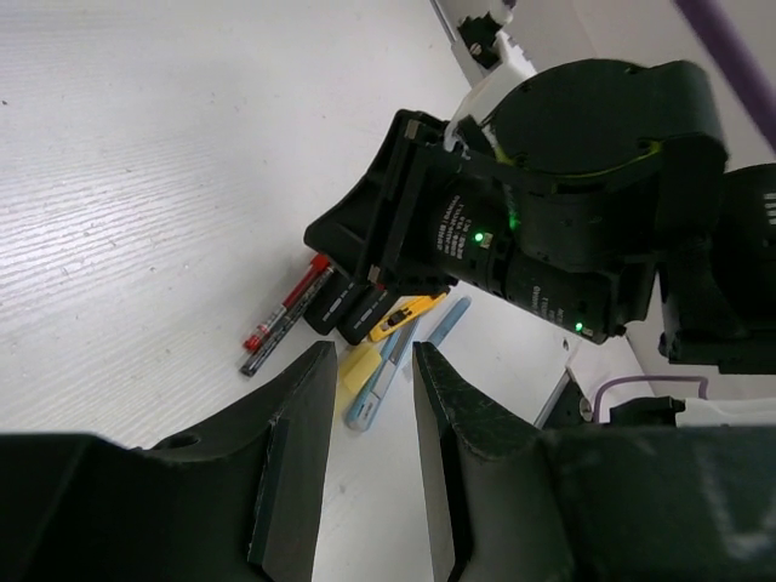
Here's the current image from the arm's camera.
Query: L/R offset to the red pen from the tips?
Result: 8.3cm left.
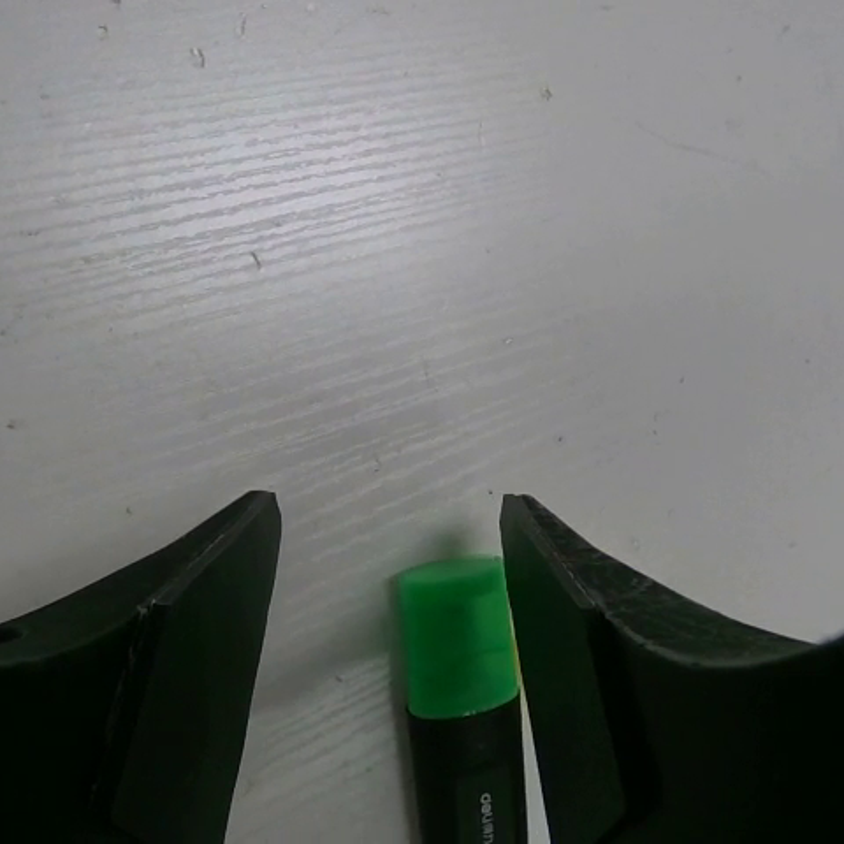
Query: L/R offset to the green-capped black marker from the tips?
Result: 1.7cm right.
